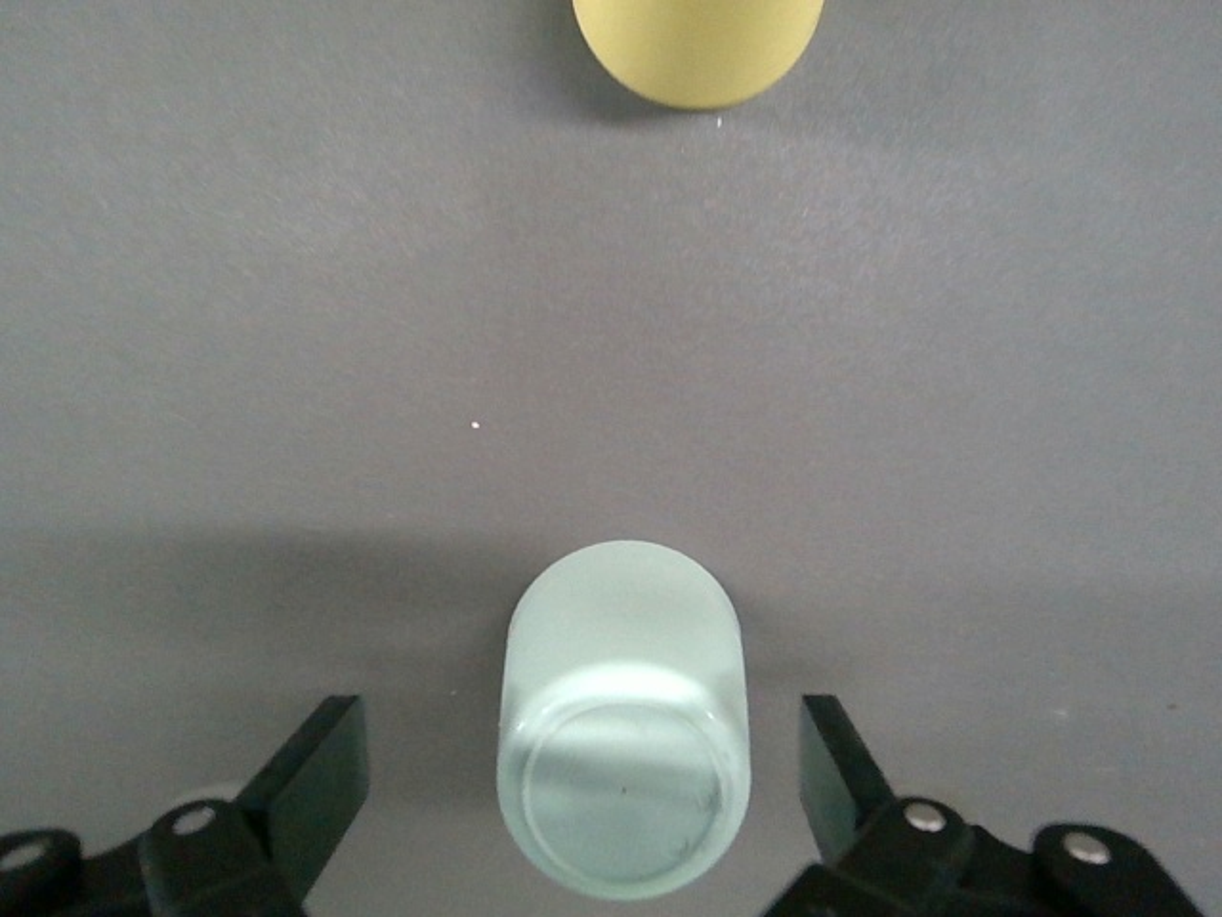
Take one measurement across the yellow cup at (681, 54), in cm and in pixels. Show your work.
Real span ≈ 6.0 cm
Endpoints: (594, 54), (800, 54)
Span in the image = 800 − 594 = 206 px
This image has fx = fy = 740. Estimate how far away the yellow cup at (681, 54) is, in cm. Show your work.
Depth = focal length × real span ÷ span in the image = 740 × 6.0 ÷ 206 = 21.6 cm
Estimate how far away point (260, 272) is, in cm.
22.9
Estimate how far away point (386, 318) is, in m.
0.23
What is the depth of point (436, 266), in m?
0.23
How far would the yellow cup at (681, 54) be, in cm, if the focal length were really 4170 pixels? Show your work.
Depth = focal length × real span ÷ span in the image = 4170 × 6.0 ÷ 206 = 121.5 cm
